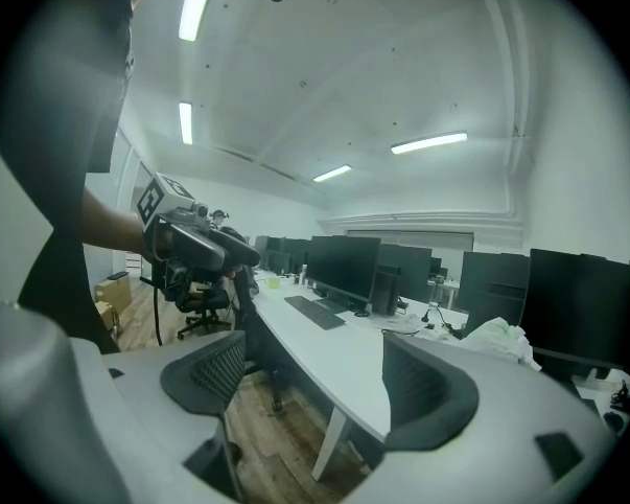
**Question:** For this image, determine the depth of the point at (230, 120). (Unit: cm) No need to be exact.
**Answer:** About 238 centimetres.

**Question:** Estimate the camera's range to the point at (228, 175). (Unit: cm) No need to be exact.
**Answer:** Roughly 358 centimetres from the viewpoint.

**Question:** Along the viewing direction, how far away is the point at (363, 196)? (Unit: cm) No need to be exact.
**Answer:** I'd estimate 432 centimetres.

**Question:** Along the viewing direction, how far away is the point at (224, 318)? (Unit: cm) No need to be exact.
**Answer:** I'd say 176 centimetres.

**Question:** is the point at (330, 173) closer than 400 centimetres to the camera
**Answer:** Yes.

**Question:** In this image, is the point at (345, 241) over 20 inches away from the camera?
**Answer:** Yes.

